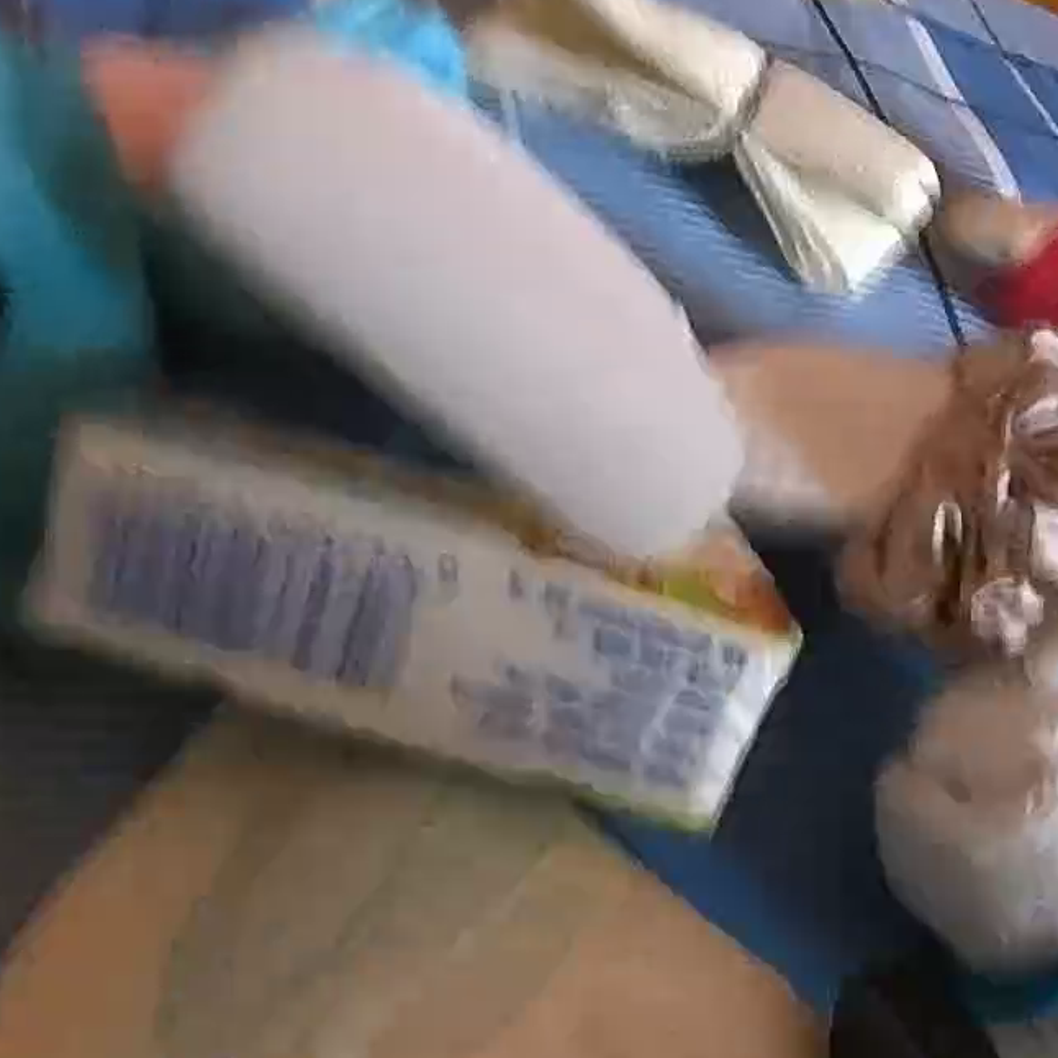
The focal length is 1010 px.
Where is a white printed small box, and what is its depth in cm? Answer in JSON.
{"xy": [403, 632], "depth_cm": 9.3}
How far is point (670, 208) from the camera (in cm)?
17.9
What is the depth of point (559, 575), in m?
0.090
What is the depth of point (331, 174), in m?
0.080
